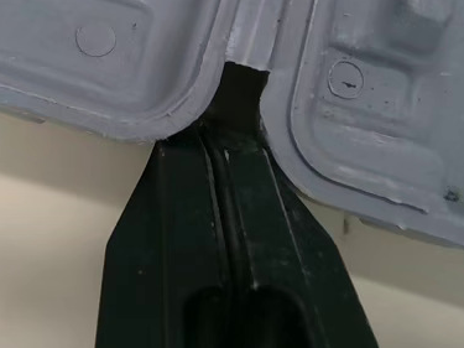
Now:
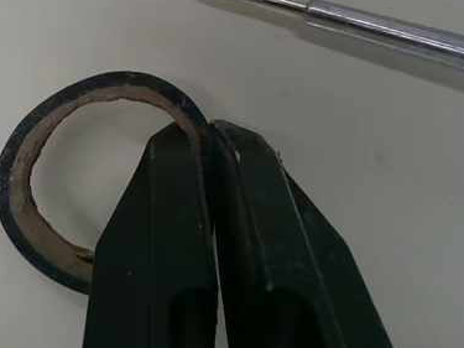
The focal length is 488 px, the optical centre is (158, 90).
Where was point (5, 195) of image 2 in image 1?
out of view
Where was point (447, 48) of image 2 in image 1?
out of view
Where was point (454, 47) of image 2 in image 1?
out of view
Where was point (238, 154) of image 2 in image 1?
on the gripper
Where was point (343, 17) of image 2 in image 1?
out of view
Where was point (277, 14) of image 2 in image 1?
out of view
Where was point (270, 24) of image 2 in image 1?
out of view
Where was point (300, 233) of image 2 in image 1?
on the gripper
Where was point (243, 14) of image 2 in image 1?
out of view
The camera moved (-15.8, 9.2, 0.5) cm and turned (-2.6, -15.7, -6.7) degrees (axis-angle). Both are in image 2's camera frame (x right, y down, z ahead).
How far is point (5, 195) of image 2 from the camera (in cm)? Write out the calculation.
In image 1: out of view, so can't triangulate
Estimated depth ≈ 8.9 cm
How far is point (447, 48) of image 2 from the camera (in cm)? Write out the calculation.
In image 1: out of view, so can't triangulate
Estimated depth ≈ 9.8 cm
